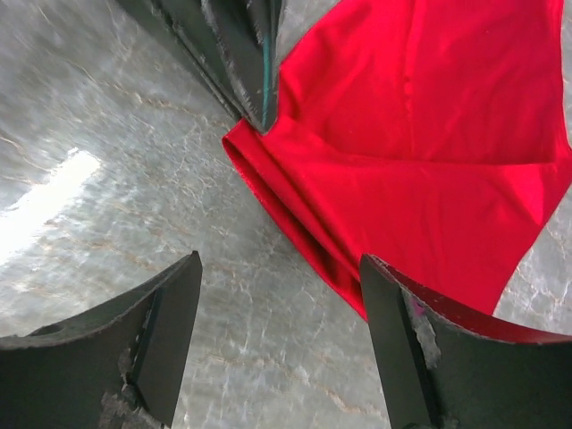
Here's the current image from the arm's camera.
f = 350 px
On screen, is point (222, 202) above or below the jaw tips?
above
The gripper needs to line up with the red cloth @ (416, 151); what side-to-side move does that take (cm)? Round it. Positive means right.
+10
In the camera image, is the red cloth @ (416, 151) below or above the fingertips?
above
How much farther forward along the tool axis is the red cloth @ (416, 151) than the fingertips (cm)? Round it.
11
